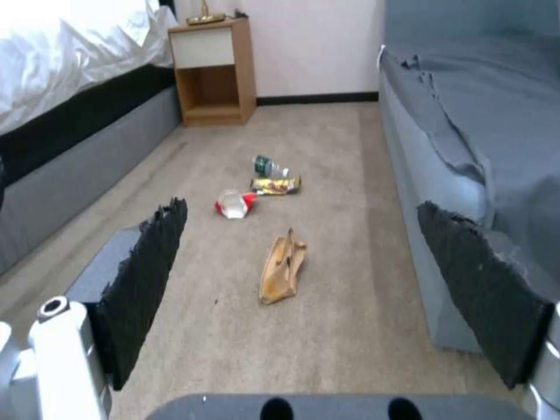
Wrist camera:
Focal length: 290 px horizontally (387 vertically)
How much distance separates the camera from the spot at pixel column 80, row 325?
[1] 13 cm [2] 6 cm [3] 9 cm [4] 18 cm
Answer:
2
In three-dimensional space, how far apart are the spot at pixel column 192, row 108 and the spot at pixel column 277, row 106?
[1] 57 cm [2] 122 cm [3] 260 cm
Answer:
1
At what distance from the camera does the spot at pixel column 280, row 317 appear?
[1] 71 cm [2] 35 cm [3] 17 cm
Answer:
1
